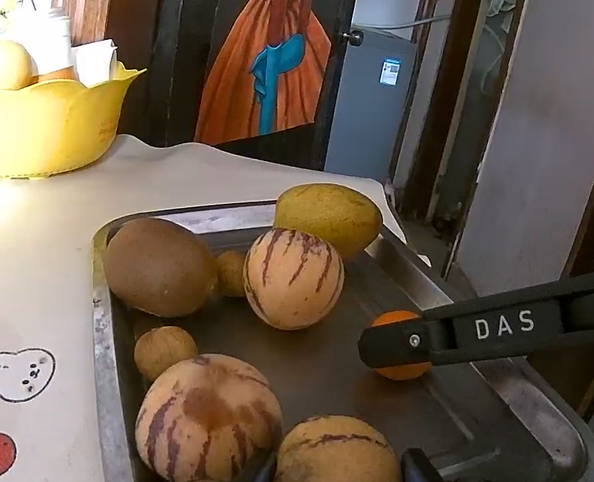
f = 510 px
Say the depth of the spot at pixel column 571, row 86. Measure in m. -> Approximately 1.101 metres.
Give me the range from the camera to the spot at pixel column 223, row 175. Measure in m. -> Approximately 0.516 metres.
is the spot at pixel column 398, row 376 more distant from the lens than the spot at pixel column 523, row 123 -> No.
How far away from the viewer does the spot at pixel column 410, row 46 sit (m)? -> Approximately 1.884 metres.
